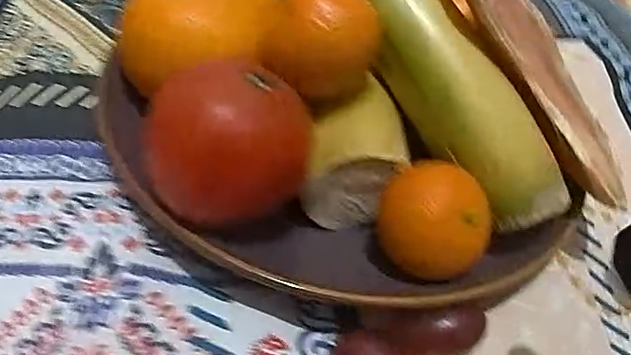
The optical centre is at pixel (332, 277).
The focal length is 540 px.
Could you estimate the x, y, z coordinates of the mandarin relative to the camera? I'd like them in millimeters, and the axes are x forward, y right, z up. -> 145, 26, 10
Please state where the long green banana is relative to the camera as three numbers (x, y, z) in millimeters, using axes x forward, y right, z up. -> 157, 35, 55
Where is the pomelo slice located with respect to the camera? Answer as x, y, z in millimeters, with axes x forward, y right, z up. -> 161, 66, 61
